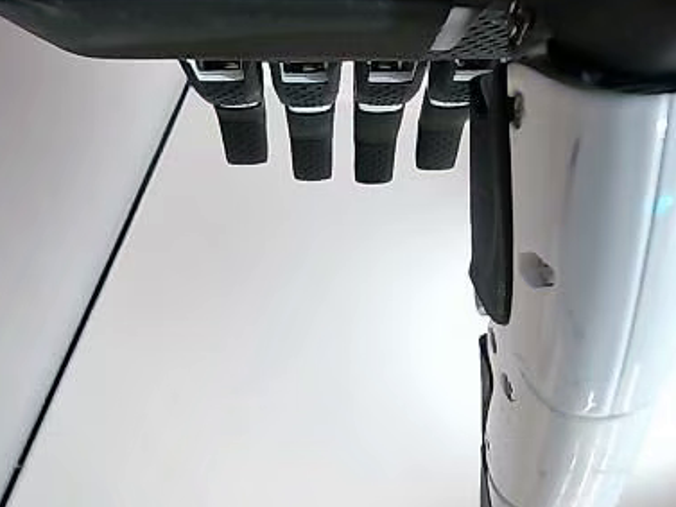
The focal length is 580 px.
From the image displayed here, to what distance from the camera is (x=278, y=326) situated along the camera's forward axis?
1.82 metres

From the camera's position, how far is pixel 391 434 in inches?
66.76

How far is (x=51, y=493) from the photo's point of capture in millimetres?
1590

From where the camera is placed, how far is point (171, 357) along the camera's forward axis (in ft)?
5.78

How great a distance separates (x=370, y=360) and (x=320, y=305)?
0.769 ft

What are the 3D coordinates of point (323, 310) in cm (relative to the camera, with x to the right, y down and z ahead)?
(-4.5, 18.0, 184.7)

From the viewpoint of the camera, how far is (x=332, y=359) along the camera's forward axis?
5.837ft

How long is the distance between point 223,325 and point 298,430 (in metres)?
0.39

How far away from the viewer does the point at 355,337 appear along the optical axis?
181.2cm

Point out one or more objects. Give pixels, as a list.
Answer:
- glossy white cover (587, 332)

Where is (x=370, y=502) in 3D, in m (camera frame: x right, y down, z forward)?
(0.088, 0.671, 1.617)

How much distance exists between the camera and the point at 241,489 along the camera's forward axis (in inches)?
63.48

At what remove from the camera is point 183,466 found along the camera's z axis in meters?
1.63
